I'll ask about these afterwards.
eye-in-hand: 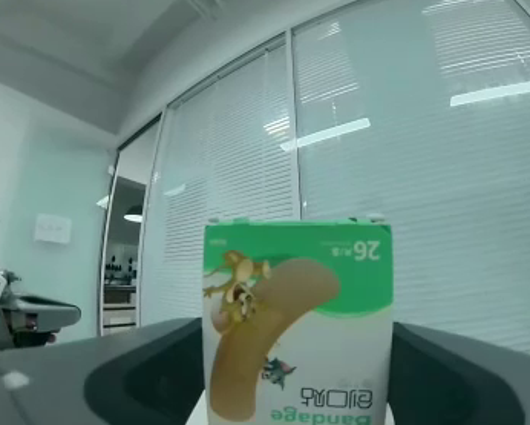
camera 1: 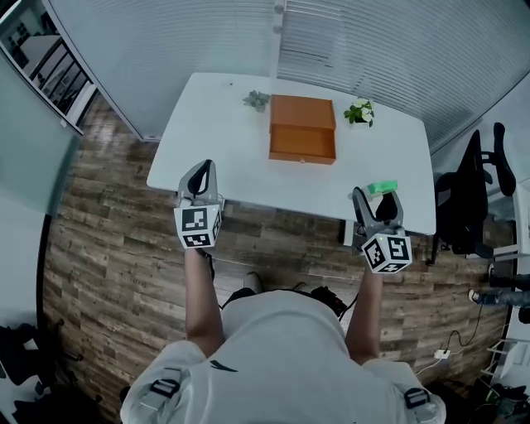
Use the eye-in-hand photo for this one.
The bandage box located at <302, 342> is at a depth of 3 inches.
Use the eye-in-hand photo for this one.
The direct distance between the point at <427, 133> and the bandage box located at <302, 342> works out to 30 inches.
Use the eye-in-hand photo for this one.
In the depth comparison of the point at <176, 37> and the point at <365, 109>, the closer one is the point at <365, 109>.
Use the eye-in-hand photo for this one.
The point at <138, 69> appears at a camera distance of 85 inches.
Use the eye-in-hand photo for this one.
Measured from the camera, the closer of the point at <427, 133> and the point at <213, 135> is the point at <427, 133>.
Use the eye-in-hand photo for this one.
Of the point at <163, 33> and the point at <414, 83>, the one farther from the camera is the point at <163, 33>.
